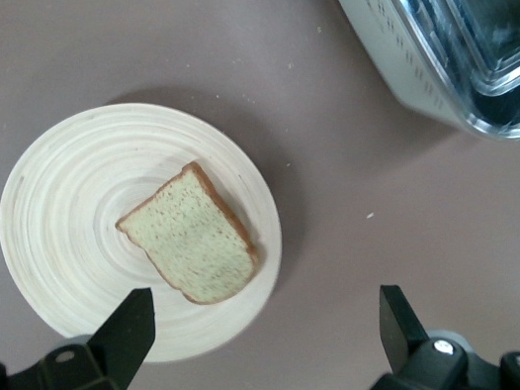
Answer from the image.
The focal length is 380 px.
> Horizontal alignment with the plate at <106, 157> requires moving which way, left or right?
left
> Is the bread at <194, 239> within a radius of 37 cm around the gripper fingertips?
yes
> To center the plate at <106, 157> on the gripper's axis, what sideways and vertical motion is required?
18.2 cm left, then 2.8 cm up
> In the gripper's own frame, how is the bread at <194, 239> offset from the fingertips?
9.1 cm left, then 5.9 cm down, then 23.9 cm forward
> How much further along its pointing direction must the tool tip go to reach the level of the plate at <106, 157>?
24.3 cm
